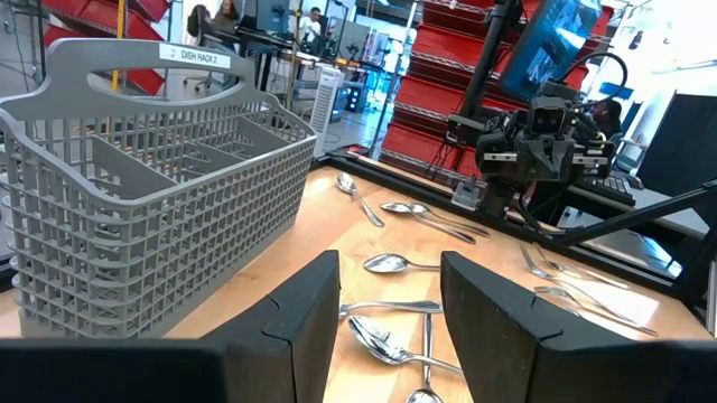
Do you know how far the fingertips are from the shiny silver metal spoon seen at (389, 262)?
1) 0.21 metres
2) 0.38 metres
3) 0.71 metres
4) 1.32 metres
2)
Give the horizontal offset in the image from the fingertips to the basket seen at (203, 194).
1) 0.13 metres to the right
2) 0.13 metres to the left
2)
How much more forward travel do the fingers need to be level with the basket seen at (203, 194)?
1) 0.16 metres
2) 0.08 metres
3) 0.62 metres
4) 0.32 metres
1)
